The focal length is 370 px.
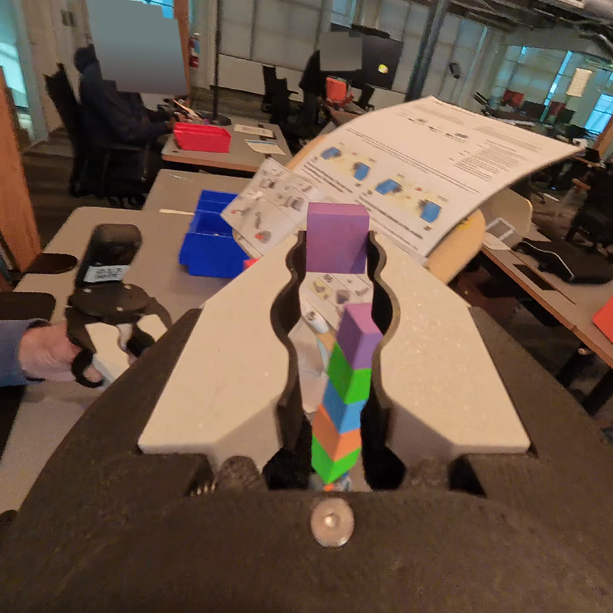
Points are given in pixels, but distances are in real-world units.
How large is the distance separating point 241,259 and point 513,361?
0.670m

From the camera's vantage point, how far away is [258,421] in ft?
0.232

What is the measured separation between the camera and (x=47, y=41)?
12.974 feet

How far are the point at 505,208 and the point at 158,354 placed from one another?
244.1 cm

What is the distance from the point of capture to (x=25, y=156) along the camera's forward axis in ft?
11.974

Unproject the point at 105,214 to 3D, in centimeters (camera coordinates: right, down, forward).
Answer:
(-45.3, -22.1, 87.4)

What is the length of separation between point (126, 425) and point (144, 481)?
12mm

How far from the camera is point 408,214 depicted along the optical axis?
424mm

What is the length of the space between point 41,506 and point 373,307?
0.267ft

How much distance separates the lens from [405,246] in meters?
0.410

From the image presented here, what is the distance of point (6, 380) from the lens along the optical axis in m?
0.451

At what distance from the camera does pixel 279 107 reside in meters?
4.755

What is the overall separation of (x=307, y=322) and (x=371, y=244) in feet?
0.987

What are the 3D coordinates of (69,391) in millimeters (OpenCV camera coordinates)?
(-295, 103, 511)

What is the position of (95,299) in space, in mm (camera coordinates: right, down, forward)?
(-219, -12, 413)

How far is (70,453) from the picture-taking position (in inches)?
2.67

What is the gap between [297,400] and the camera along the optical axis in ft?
0.248
